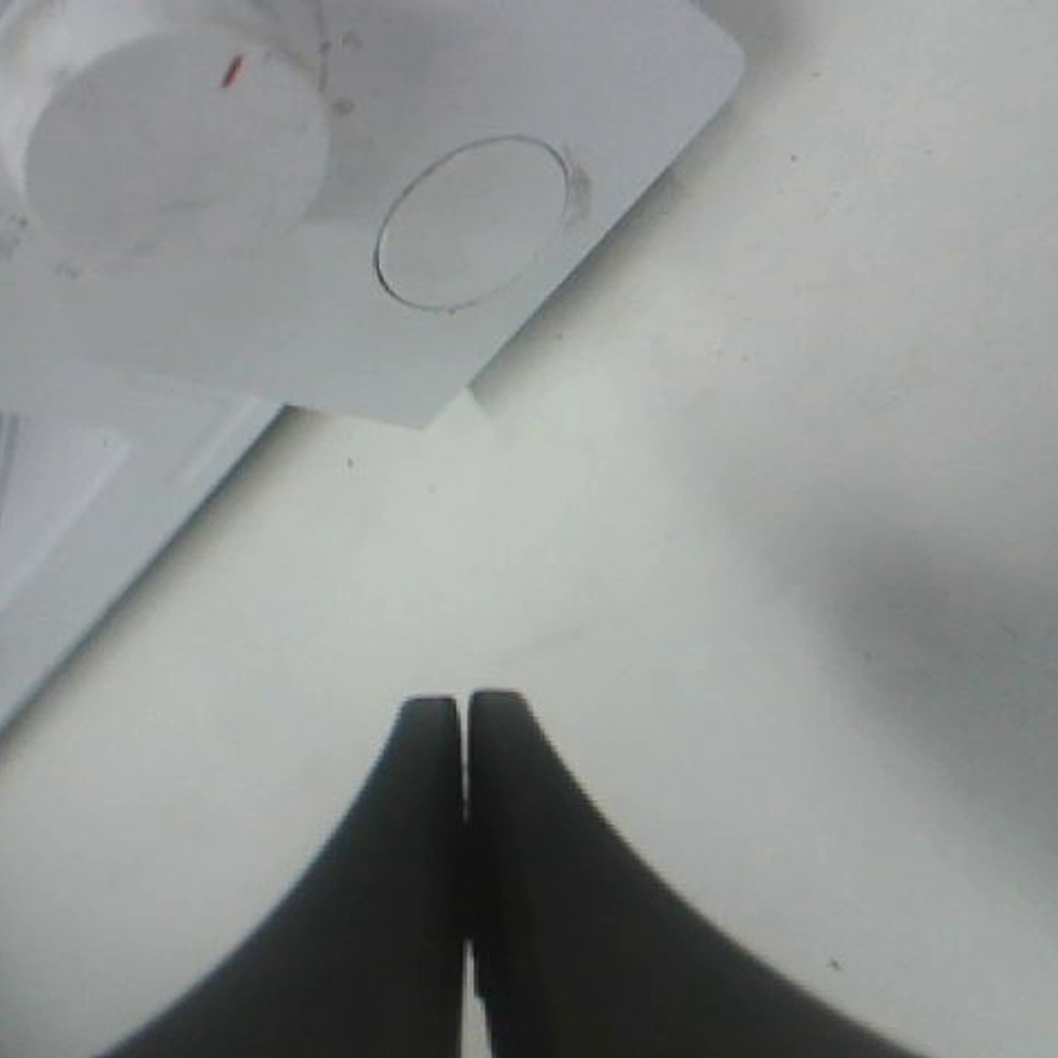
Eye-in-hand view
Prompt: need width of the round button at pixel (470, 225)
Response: 3.4 cm

